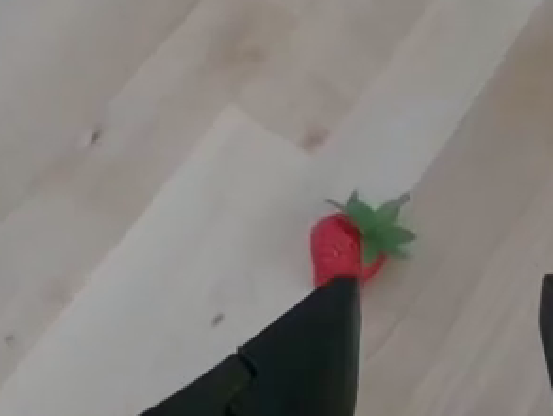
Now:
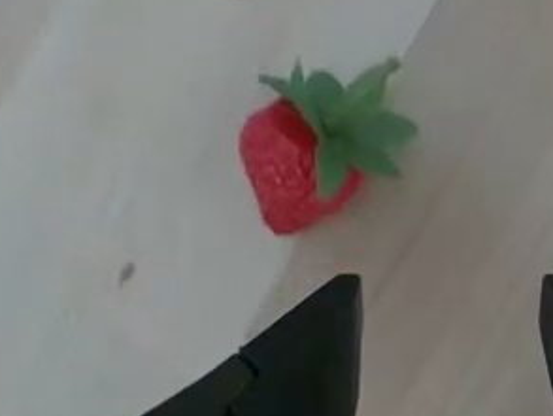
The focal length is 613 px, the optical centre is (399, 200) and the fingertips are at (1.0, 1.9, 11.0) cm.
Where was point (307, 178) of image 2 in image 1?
[355, 257]
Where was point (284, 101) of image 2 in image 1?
[341, 213]
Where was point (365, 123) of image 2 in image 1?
[386, 231]
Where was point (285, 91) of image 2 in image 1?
[343, 208]
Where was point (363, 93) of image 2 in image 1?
[385, 214]
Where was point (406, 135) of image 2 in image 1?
[409, 239]
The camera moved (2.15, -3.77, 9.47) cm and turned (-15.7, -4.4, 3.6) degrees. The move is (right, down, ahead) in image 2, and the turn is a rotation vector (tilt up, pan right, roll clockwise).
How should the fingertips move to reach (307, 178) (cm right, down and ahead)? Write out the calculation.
Same point in image 1: (355, 257)
Lens distortion: small
Corrected for the turn = (355, 257) rotated by (15.7, 4.4, -3.6) degrees = (401, 89)
Disparity in x = 401 - 307 = 94 px
Pixels from centre = 401 - 399 = 2 px
Depth = (focal length × move right - pixels from centre × move ahead) / disparity = (613 × 2.15 - 2 × 9.47) / 94 = (1317.95 - 18.94) / 94 = 1299.01 / 94 = 13.8 cm
Right of the camera = (x - centre x) × depth / focal length = (307 - 399) × 13.8 / 613 = -2.1 cm
Down from the camera = (y - centre y) × depth / focal length = (178 - 200) × 13.8 / 613 = -0.5 cm
From the fingertips = (right, down, depth) - fingertips = (-2.1, -0.5, 13.8) - (1.0, 1.9, 11.0) = (-3.1, -2.4, 2.8) cm
Would the fingertips close on that exact spot? no
